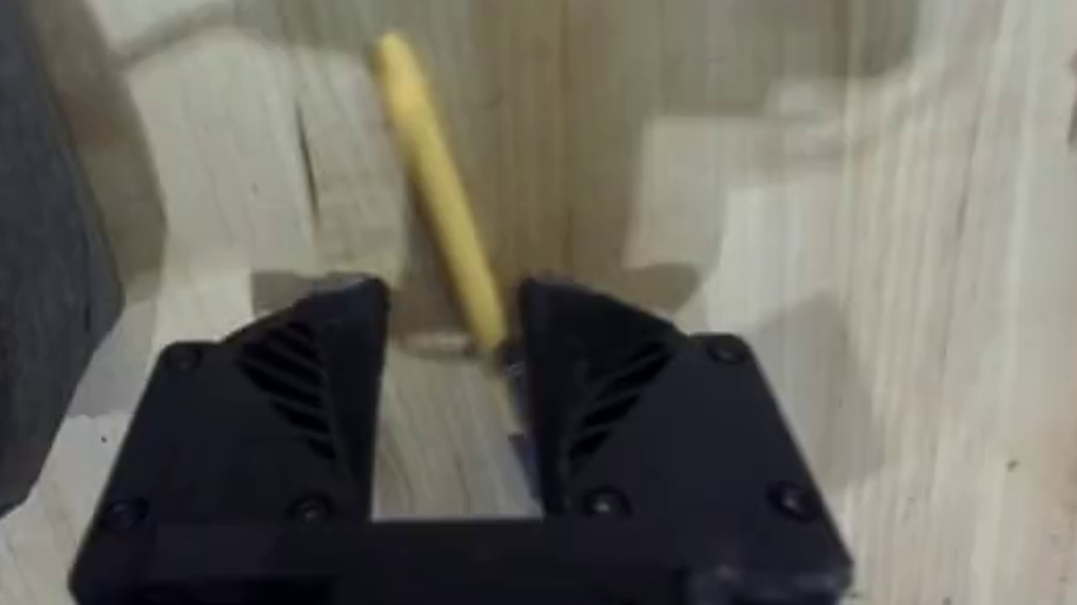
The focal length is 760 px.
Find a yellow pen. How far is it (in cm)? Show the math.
Position in the image: (440, 195)
Opposite edges: (384, 34), (495, 350)
Apparent size = sqrt((495 - 384)^2 + (350 - 34)^2) = 335 px
True size ≈ 8.9 cm
Depth = focal length * true size / apparent size = 760 * 8.9 / 335 = 20.2 cm
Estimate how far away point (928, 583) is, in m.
0.244
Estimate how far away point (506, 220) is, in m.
0.199
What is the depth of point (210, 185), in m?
0.195
